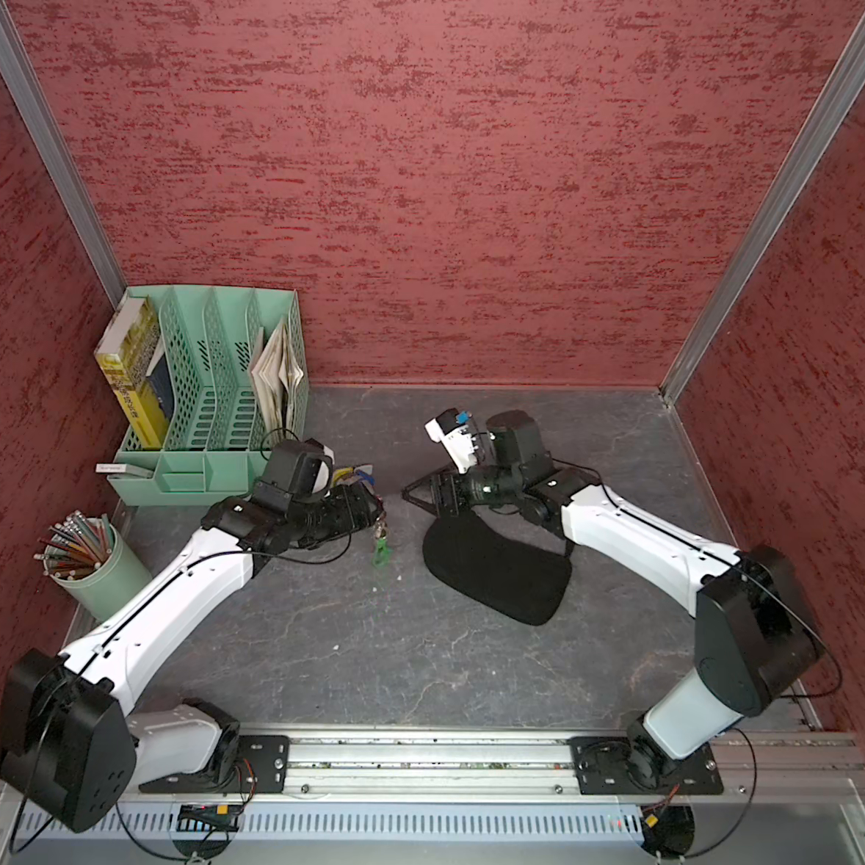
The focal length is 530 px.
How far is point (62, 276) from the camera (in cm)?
90.1
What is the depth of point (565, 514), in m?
0.616
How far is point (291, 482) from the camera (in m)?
0.623
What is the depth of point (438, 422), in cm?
77.1
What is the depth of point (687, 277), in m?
1.051
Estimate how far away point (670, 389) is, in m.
1.248
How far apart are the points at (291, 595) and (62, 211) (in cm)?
76.1
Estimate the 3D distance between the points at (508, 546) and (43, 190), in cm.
98.0
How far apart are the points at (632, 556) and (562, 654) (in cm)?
38.3
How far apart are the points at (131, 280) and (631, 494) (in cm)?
107.8
